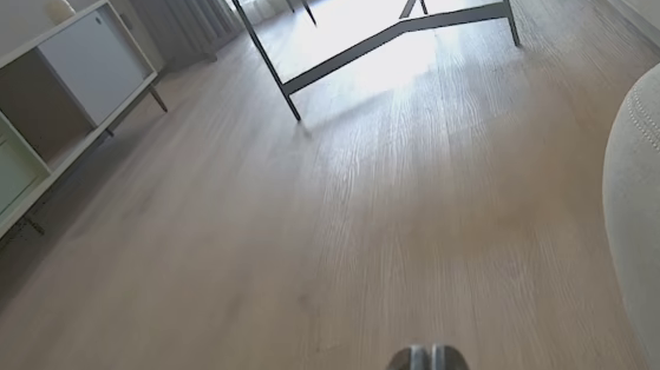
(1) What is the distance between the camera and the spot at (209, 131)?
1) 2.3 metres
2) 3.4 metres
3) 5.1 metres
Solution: 1)
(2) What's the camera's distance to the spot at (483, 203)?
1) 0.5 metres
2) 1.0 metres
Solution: 2)
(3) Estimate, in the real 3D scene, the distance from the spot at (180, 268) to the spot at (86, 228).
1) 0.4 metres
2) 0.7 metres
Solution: 2)
